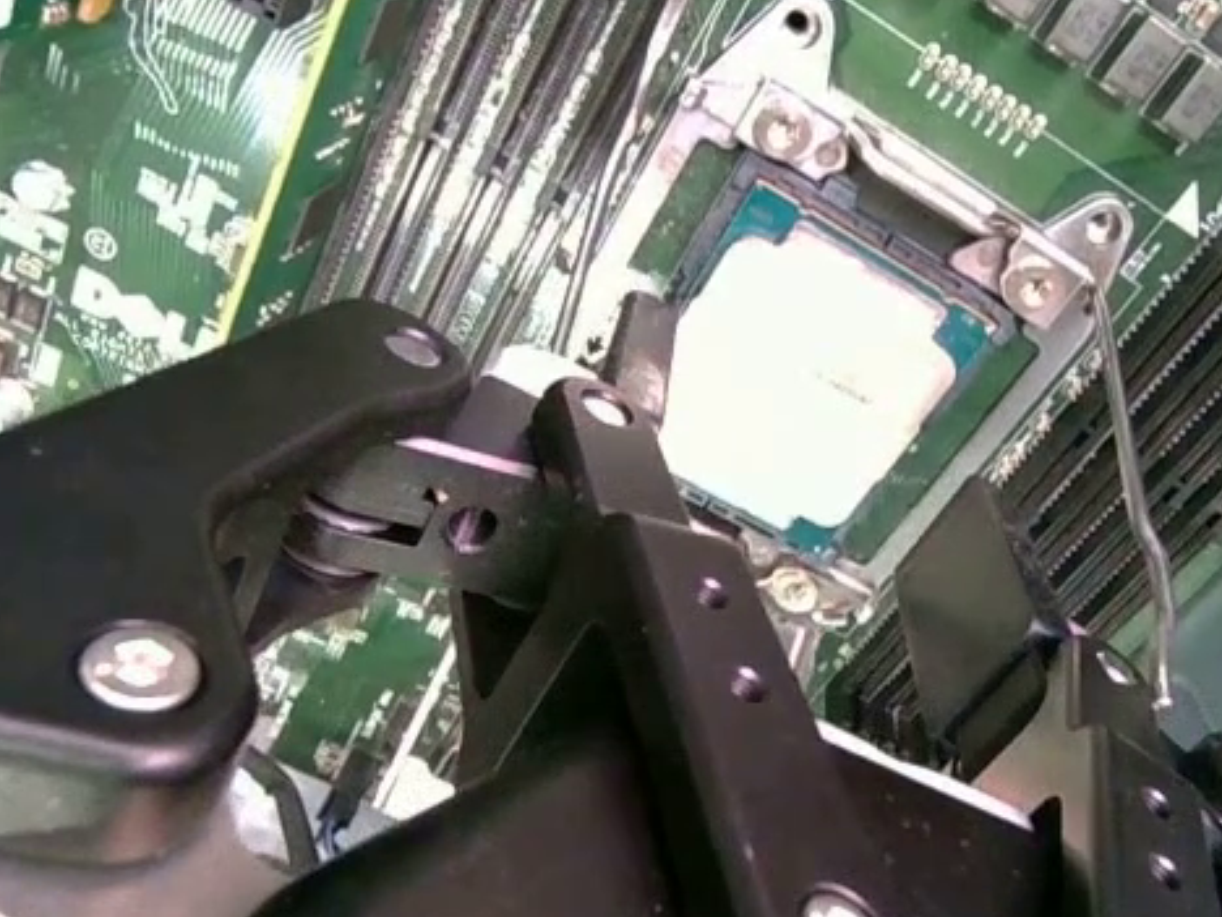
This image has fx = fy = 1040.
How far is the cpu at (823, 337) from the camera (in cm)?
17.6
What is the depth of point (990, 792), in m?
0.109
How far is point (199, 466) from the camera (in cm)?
7.6
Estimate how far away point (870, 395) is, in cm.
17.0
